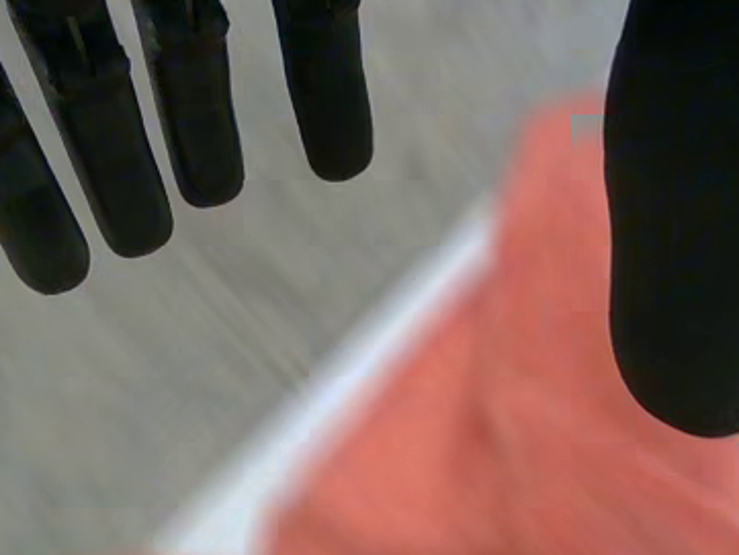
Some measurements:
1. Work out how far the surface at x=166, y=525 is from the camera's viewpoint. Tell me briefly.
63.0 centimeters or so.
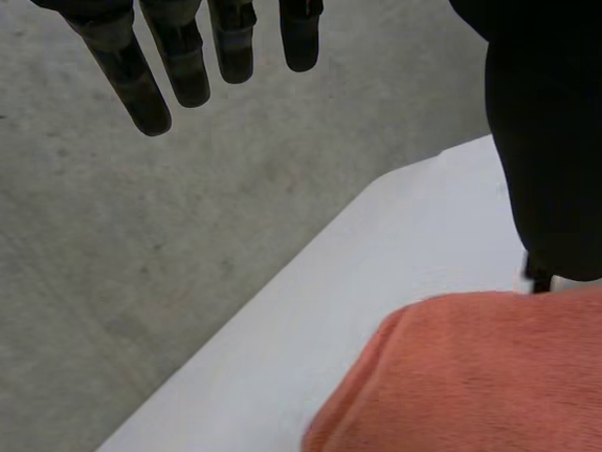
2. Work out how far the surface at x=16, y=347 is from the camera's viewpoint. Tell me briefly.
52.3 centimeters or so.
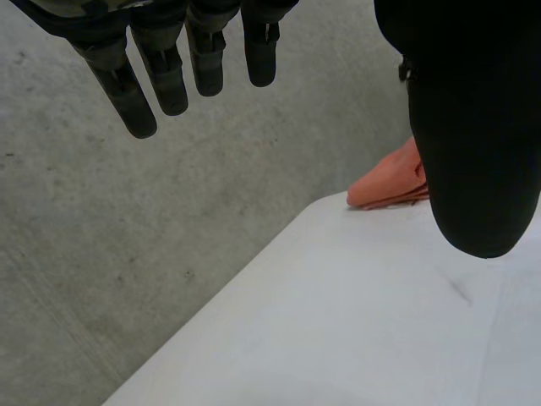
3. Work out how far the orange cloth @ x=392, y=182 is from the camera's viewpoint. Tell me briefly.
59.7 centimeters or so.
